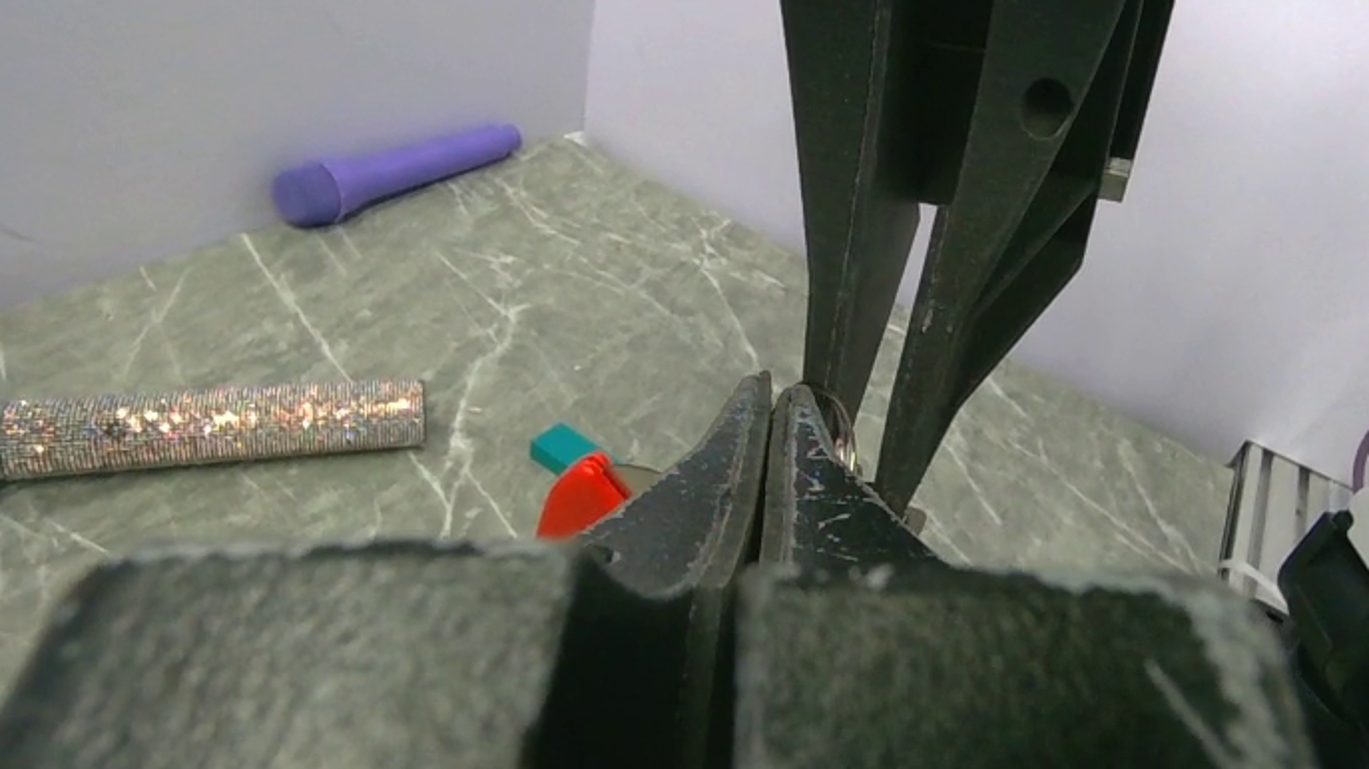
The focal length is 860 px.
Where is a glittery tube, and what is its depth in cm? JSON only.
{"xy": [234, 423], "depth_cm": 44.5}
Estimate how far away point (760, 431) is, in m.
0.12
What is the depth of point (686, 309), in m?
0.68
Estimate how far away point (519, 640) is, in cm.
3.2
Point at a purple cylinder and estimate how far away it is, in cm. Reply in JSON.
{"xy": [327, 188], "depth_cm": 64.2}
